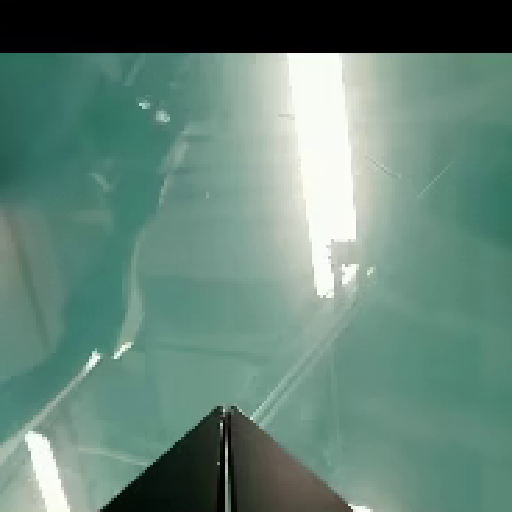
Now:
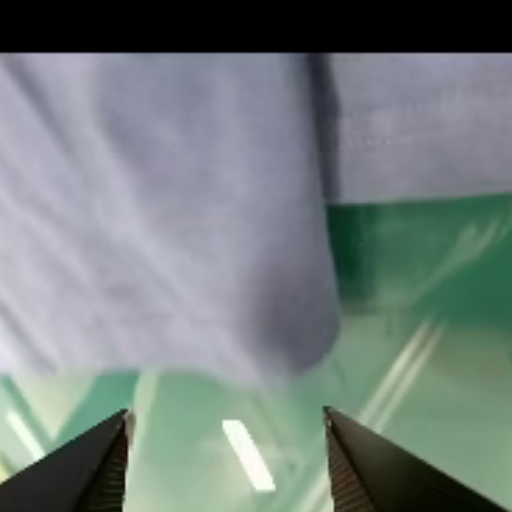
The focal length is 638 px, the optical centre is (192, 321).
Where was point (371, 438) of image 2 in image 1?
on the gripper
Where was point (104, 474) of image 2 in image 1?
on the gripper
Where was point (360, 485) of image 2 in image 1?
on the gripper
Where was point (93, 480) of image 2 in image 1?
on the gripper
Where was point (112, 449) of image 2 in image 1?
on the gripper
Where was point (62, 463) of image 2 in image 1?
on the gripper
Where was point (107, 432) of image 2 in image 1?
on the gripper
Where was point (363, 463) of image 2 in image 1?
on the gripper
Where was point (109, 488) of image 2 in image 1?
on the gripper
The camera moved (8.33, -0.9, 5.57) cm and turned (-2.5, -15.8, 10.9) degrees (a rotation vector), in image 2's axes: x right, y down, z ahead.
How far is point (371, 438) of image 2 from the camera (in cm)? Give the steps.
In image 1: it moves with the camera, so can't triangulate
Depth: about 14.3 cm
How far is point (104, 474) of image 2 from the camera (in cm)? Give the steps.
In image 1: it moves with the camera, so can't triangulate
Depth: about 14.0 cm
